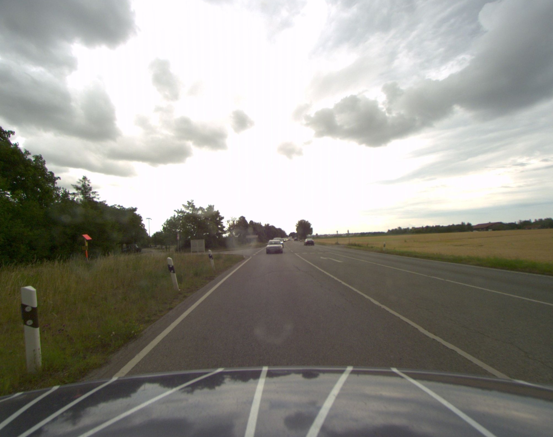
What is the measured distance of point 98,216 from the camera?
1688cm

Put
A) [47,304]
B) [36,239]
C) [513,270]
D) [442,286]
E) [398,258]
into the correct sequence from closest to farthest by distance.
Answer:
[47,304], [442,286], [513,270], [36,239], [398,258]

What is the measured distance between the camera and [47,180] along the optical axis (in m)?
20.7

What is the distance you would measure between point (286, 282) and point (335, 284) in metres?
1.78

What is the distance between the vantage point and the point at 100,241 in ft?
60.6

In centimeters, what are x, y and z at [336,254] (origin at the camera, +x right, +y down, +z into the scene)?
(578, 355, 2455)

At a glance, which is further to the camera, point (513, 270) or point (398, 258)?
point (398, 258)

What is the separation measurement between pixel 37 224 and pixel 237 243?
180 feet

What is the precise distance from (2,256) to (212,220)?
3606 cm

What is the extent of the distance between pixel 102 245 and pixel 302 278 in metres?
15.3

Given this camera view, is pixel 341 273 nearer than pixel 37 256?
Yes

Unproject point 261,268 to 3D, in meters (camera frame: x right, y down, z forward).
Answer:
(-0.84, 2.80, 13.66)

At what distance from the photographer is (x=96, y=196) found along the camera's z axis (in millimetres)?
49497

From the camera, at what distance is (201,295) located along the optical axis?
726cm

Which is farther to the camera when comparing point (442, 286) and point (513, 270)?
point (513, 270)

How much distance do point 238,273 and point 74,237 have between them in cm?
1323

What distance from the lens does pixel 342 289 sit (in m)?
7.70

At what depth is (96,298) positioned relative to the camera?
709 centimetres

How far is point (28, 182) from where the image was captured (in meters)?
18.1

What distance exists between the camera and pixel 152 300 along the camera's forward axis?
647 centimetres

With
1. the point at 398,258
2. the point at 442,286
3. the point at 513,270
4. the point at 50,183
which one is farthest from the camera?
the point at 50,183

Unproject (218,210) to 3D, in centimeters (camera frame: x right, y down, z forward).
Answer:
(-1313, -170, 5634)

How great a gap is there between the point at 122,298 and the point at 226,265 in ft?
26.8
